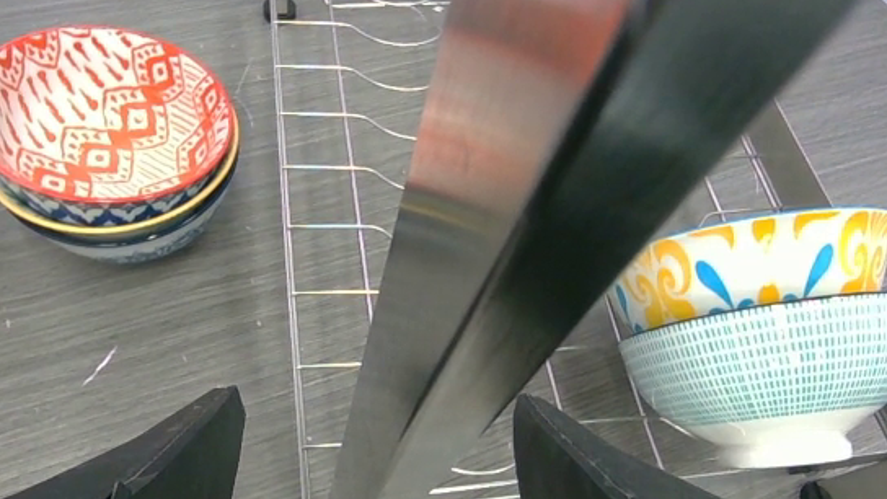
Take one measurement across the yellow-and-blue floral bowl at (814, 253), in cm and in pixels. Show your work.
Physical size: about 3.3 cm
Edge pixels: (748, 217), (763, 304)
Apparent size = sqrt((763 - 748)^2 + (304 - 217)^2) = 88 px
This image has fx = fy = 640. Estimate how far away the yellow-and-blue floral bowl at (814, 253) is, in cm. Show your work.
Distance from the camera = focal length * physical size / apparent size = 640 * 3.3 / 88 = 24.0 cm
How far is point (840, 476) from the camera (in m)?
0.335
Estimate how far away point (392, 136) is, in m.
0.418
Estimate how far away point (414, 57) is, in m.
0.453
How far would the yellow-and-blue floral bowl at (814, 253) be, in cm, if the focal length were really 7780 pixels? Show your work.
Distance from the camera = focal length * physical size / apparent size = 7780 * 3.3 / 88 = 291.8 cm
